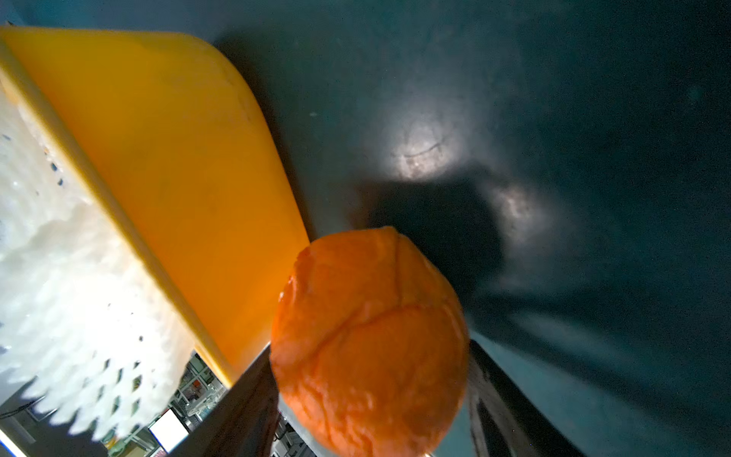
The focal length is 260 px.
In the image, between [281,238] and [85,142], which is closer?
[85,142]

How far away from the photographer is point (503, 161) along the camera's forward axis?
0.227 ft

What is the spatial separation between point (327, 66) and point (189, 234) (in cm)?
7.0

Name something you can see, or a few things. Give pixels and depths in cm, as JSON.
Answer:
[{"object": "bare orange", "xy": [367, 344], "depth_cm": 7.1}]

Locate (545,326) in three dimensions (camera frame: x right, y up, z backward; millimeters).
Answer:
(59, -35, -84)

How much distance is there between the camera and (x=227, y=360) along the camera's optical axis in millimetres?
99

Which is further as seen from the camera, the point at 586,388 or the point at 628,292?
the point at 586,388

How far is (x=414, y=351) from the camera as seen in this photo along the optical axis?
0.234 ft

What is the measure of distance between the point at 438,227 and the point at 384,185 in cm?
2.5

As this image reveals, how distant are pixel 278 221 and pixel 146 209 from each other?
5.0 centimetres

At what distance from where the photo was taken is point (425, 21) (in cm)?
6.4

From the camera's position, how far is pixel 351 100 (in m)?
0.09

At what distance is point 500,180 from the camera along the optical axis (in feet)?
0.24

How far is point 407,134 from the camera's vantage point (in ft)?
0.27

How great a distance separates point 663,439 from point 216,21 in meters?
0.21

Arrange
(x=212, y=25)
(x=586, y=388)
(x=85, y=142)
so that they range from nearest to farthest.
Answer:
(x=85, y=142) < (x=586, y=388) < (x=212, y=25)

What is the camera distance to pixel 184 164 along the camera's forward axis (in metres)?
0.08

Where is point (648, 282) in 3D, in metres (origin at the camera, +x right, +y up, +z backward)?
(0.068, -0.016, -0.062)
